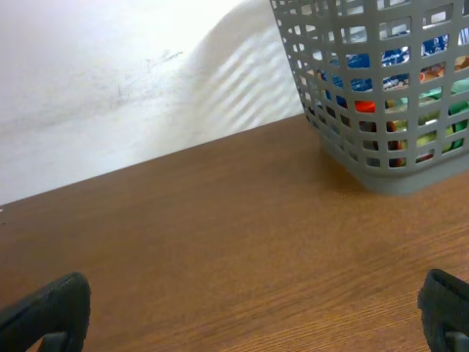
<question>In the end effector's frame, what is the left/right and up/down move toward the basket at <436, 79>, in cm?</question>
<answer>Right by 15 cm, up by 3 cm.</answer>
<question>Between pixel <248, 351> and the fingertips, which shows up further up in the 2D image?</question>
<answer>The fingertips.</answer>
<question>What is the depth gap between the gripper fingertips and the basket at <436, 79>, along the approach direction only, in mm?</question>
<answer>214 mm.</answer>
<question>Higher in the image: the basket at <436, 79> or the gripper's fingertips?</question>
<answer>The basket at <436, 79>.</answer>
